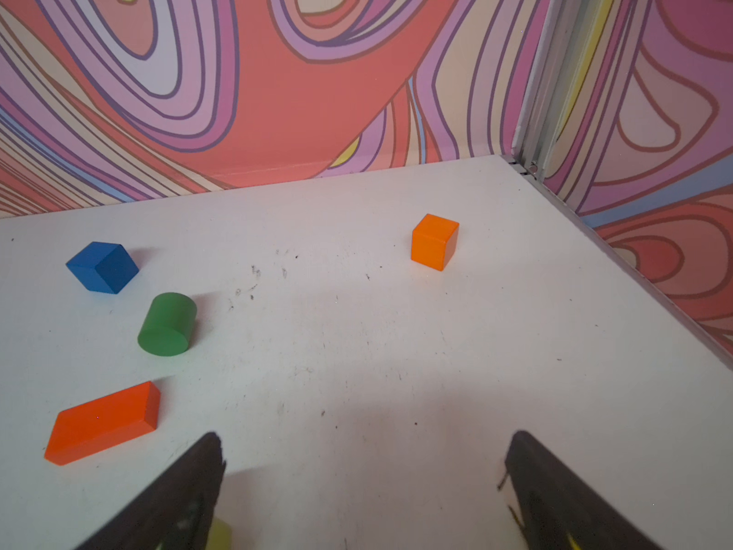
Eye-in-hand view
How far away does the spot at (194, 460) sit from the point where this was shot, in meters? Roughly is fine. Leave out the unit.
0.08
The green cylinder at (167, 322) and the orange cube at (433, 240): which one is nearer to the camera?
green cylinder
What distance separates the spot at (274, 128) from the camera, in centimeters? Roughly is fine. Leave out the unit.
39
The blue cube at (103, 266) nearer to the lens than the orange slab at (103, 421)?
No.
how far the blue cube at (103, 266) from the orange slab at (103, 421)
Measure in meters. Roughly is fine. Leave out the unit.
0.13
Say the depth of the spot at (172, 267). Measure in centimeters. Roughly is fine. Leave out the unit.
29
